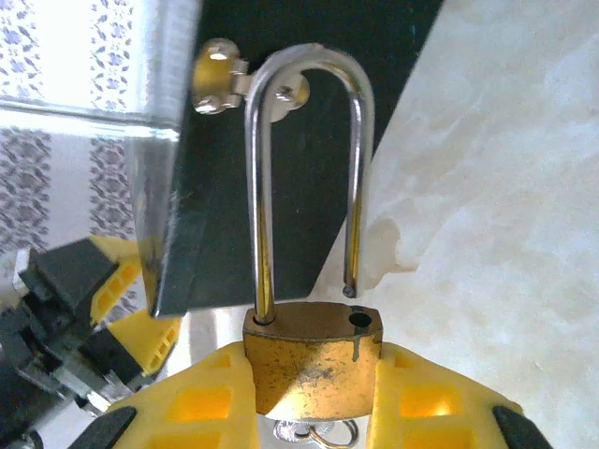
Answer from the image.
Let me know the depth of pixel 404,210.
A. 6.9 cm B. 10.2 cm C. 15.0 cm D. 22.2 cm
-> C
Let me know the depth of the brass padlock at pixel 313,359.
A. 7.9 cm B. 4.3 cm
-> A
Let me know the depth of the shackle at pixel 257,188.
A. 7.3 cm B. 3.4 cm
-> A
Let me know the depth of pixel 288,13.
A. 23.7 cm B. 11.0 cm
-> B
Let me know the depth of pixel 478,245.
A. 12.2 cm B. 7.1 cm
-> A
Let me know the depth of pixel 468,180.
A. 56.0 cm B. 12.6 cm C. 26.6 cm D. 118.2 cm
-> B
